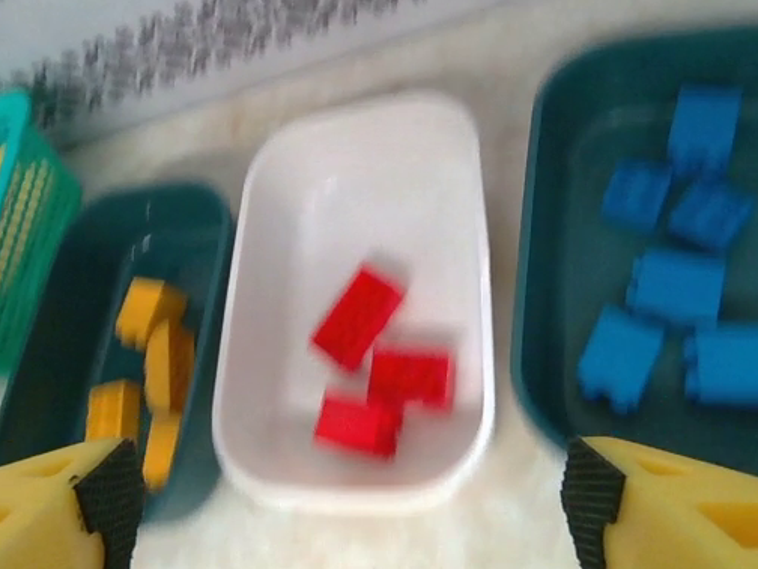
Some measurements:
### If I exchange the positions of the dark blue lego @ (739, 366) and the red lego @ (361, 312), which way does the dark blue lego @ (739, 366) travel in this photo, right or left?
left

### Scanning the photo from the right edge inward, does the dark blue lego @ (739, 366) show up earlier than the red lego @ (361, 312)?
yes

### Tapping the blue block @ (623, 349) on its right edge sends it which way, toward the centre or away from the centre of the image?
toward the centre

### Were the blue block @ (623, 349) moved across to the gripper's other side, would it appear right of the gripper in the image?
no

